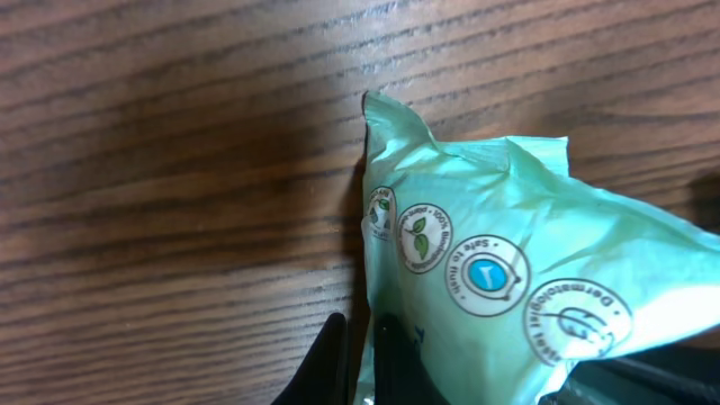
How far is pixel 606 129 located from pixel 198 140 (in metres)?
0.125

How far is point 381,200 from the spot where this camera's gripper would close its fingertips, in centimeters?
3.5

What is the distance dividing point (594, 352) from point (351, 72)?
0.085 meters

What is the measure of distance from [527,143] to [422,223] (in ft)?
0.154

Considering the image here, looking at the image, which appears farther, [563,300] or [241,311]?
[241,311]

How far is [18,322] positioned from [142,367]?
57 millimetres

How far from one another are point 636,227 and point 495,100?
0.173 feet

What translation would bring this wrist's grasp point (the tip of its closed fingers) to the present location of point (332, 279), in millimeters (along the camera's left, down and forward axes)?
(8, -10, 20)

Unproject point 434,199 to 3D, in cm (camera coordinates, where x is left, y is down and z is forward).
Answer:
(-1.8, -0.1, 8.9)

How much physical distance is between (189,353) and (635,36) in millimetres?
168

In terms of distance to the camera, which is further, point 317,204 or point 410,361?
point 317,204

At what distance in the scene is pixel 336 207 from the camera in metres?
0.109

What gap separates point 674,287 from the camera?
64 mm

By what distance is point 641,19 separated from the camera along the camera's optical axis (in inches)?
4.29

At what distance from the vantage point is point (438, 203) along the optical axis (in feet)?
0.290

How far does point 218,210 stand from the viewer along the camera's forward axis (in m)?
0.103

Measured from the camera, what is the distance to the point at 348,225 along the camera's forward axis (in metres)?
0.111

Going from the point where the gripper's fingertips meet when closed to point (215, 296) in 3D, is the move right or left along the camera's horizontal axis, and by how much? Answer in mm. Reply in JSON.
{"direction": "left", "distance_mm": 43}

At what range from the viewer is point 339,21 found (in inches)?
3.74

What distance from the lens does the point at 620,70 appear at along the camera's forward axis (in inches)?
4.42

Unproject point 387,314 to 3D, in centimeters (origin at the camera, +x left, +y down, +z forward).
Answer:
(-0.7, 2.9, 9.6)

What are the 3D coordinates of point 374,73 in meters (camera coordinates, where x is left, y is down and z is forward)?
(-0.004, -0.035, 0.100)

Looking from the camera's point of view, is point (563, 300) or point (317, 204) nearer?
point (563, 300)

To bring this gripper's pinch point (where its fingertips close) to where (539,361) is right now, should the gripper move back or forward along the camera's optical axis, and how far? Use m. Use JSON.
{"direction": "back", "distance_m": 0.020}

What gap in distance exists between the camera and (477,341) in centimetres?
7.8
